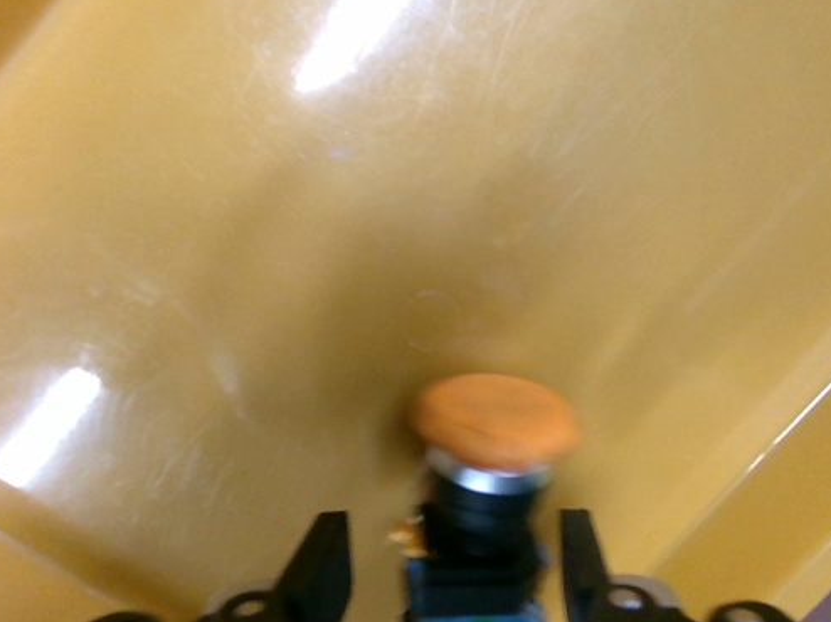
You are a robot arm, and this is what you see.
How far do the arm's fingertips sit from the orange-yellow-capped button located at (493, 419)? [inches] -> Roughly 1.4 in.
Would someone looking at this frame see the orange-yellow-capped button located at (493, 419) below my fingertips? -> No.
